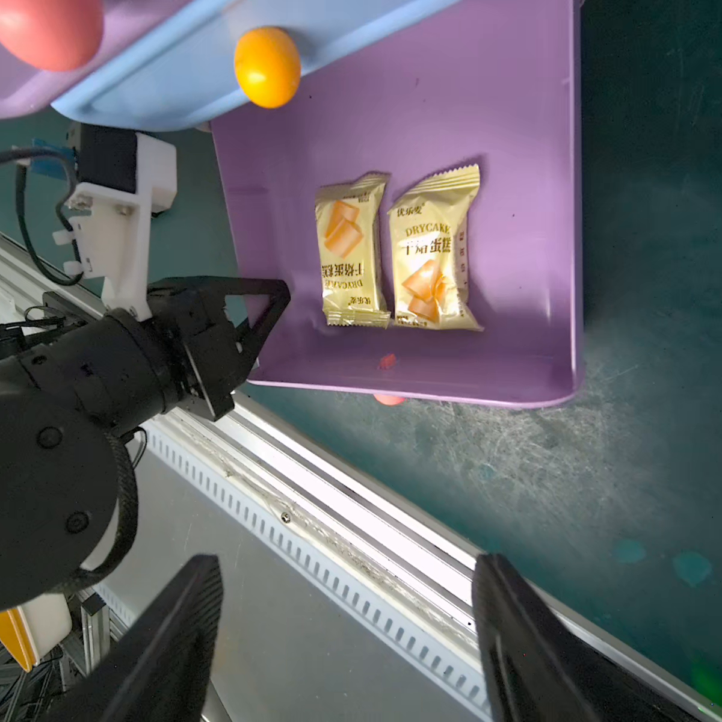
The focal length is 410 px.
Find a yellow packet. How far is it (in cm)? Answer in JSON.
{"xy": [430, 212], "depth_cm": 23.1}
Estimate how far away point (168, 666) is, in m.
0.071
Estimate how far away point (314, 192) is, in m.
0.280
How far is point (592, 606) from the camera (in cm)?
25.4
